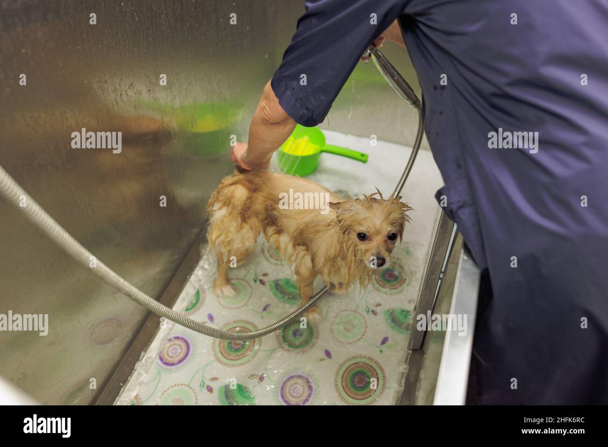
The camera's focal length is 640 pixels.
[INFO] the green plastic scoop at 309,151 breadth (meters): 0.13
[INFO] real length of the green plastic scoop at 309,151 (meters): 0.25
